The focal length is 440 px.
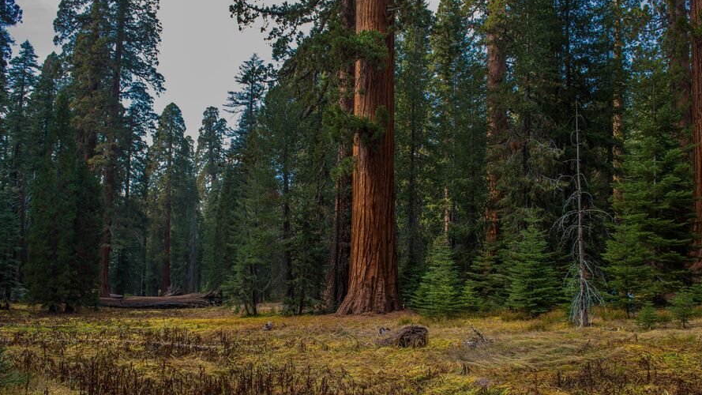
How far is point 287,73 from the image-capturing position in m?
14.9

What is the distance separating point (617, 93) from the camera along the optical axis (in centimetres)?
1647

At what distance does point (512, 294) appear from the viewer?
9895mm

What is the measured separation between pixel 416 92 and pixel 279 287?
32.9ft

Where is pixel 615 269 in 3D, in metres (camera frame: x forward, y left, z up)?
(8.72, -5.45, -1.49)

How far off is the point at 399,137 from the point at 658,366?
15524 millimetres

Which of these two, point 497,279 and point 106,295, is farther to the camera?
point 106,295

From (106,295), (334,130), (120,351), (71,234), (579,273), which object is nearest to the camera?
(120,351)

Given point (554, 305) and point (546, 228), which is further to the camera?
point (546, 228)

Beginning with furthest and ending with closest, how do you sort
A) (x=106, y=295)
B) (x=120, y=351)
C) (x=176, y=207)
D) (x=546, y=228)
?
(x=176, y=207) > (x=106, y=295) > (x=546, y=228) > (x=120, y=351)

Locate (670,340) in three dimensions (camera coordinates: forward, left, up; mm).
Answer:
(5225, -3984, -1788)

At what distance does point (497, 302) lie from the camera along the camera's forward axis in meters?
11.9

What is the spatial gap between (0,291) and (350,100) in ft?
56.2

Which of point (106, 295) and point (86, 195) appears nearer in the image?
point (86, 195)

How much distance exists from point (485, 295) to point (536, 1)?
9.73m

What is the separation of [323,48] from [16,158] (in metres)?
34.1

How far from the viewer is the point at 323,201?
49.0 feet

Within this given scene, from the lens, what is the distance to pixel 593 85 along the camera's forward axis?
49.1 ft

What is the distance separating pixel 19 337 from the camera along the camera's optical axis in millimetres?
7140

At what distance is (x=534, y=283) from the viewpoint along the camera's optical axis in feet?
32.5

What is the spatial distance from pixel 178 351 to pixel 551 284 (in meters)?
8.33

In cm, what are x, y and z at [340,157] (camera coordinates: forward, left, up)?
(1367, 31, 124)

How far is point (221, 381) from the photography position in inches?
149
